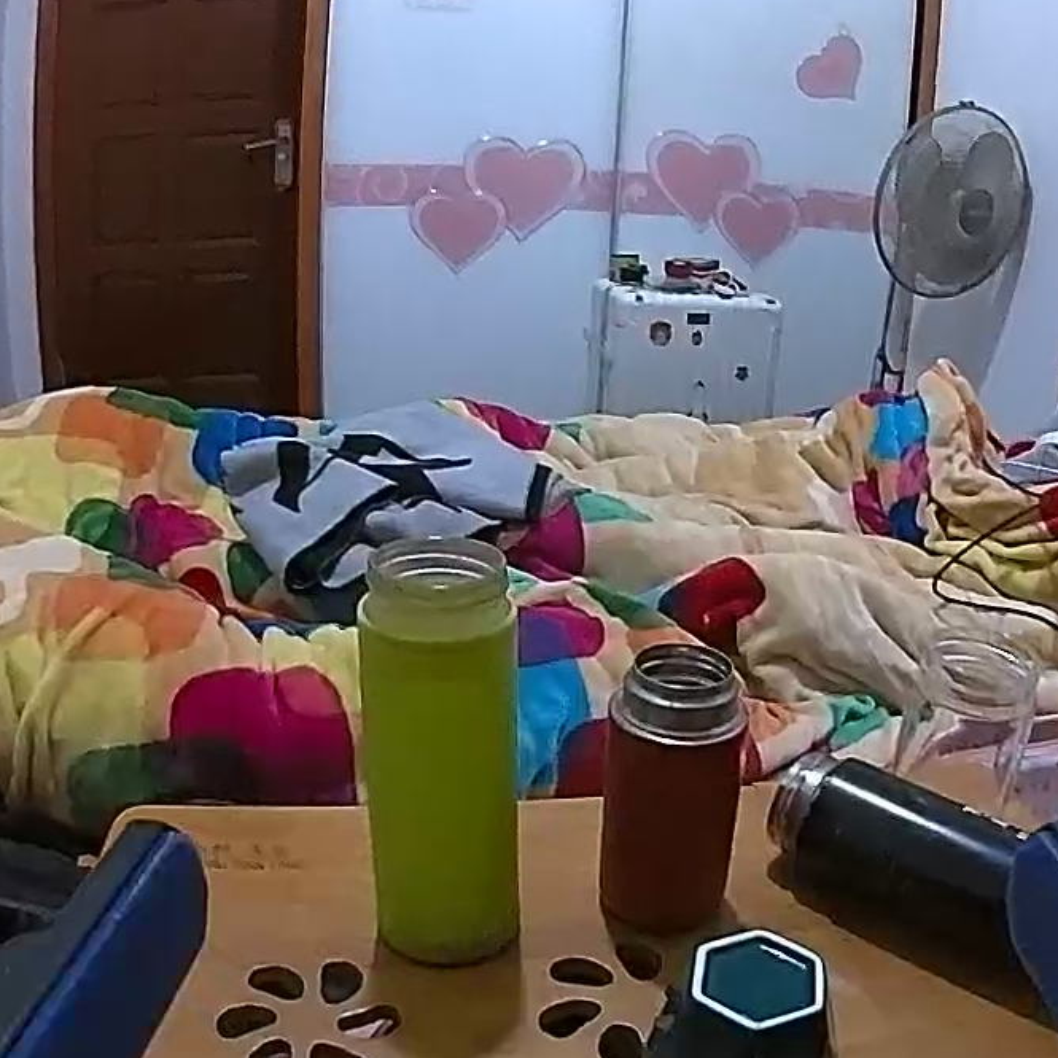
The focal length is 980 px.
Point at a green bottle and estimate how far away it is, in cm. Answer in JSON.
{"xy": [436, 611], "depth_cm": 34.6}
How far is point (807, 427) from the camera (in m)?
1.350
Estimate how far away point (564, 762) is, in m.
0.705
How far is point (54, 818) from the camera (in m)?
0.616
